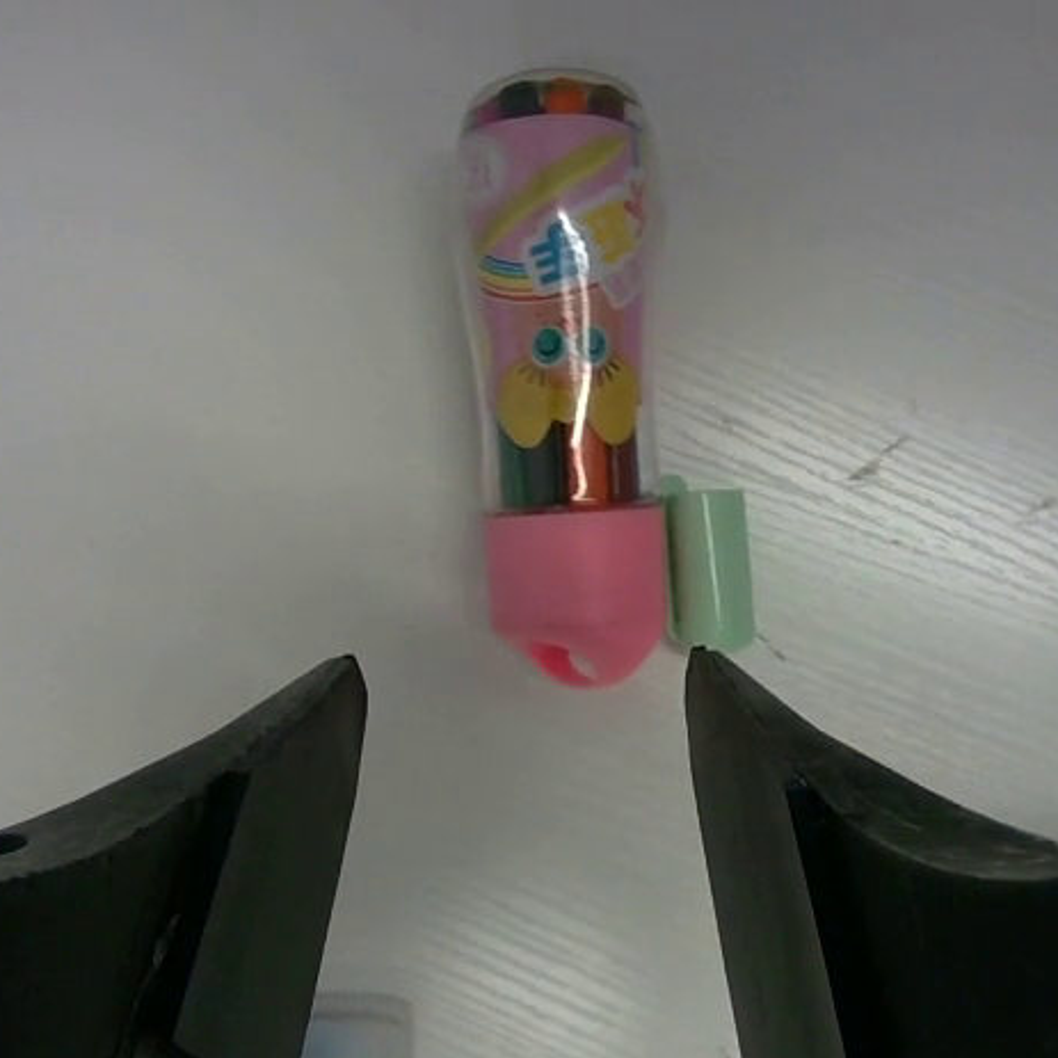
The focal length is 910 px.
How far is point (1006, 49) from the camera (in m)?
0.22
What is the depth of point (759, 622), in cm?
22.8
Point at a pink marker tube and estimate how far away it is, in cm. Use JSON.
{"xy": [554, 147], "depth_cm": 18.6}
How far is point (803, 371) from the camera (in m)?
0.23
